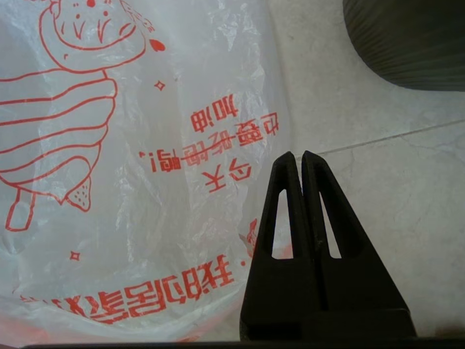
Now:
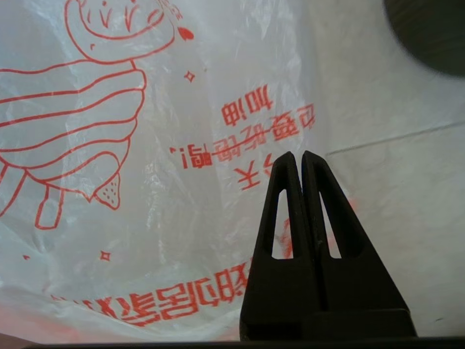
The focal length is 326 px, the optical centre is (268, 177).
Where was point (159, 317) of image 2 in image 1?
[127, 314]
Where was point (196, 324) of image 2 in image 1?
[163, 321]
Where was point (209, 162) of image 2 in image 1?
[178, 167]
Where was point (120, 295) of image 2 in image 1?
[88, 293]
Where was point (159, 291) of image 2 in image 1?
[127, 289]
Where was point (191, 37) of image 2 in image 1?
[162, 48]
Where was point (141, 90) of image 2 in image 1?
[112, 98]
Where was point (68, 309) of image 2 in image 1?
[38, 311]
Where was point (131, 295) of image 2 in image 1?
[99, 293]
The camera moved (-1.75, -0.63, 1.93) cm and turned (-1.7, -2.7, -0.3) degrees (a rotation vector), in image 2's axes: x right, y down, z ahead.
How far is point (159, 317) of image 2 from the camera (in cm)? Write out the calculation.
In image 1: (127, 314)
Lens distortion: small
Without the rotation = (127, 314) rotated by (1.7, 2.7, 0.3) degrees = (146, 300)
Parallax in y = 300 - 317 = -17 px
Pixels from centre = 300 - 177 = 123 px
Depth = (focal length × move down - pixels from centre × move ahead) / parallax = (326 × (-0.63) - 123 × 1.93) / (-17) = (-205.38 - 237.39) / (-17) = -442.77 / (-17) = 26.0 cm
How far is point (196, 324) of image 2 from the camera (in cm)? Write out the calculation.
In image 1: (163, 321)
Lens distortion: small
Without the rotation = (163, 321) rotated by (1.7, 2.7, 0.3) degrees = (180, 307)
Parallax in y = 307 - 324 = -17 px
Pixels from centre = 307 - 177 = 130 px
Depth = (focal length × move down - pixels from centre × move ahead) / parallax = (326 × (-0.63) - 130 × 1.93) / (-17) = (-205.38 - 250.9) / (-17) = -456.28 / (-17) = 26.8 cm
